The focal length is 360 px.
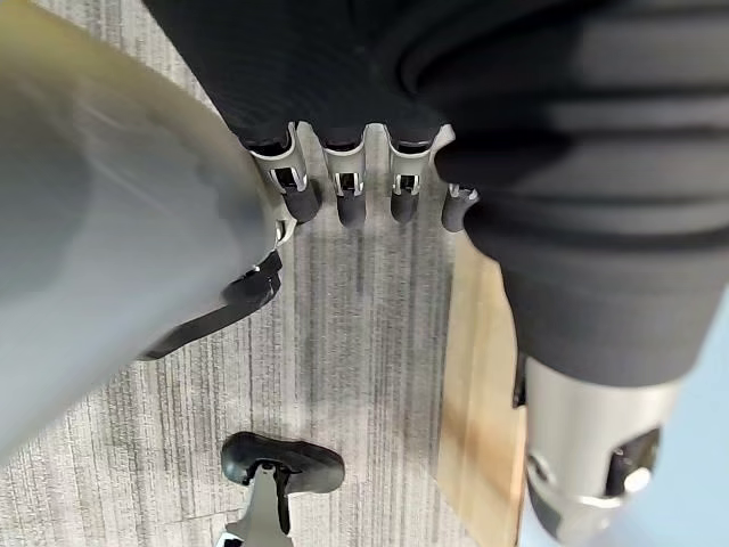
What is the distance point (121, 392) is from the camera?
49.0 centimetres

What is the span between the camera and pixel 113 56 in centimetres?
9.9

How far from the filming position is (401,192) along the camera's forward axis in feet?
0.530

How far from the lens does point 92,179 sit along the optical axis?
0.263ft

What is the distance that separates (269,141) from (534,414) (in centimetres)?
10.1

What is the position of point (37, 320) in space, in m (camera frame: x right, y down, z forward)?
(-0.064, 0.005, 0.069)

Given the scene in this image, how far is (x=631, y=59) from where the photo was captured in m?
0.041

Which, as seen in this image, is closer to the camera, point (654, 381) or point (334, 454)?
point (654, 381)

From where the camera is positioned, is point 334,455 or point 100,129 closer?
point 100,129

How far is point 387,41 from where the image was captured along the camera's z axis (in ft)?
0.184

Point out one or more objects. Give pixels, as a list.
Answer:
- pale tan strip (477,399)

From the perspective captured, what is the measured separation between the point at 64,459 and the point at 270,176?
1.936ft

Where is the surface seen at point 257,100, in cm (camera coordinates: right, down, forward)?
(-2.5, -4.3, 8.0)

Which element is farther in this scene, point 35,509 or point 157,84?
point 35,509

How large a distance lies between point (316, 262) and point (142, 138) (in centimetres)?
41.2

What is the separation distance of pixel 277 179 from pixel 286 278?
1.233 feet

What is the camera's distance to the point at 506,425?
1.436ft

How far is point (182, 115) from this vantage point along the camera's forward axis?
0.117m
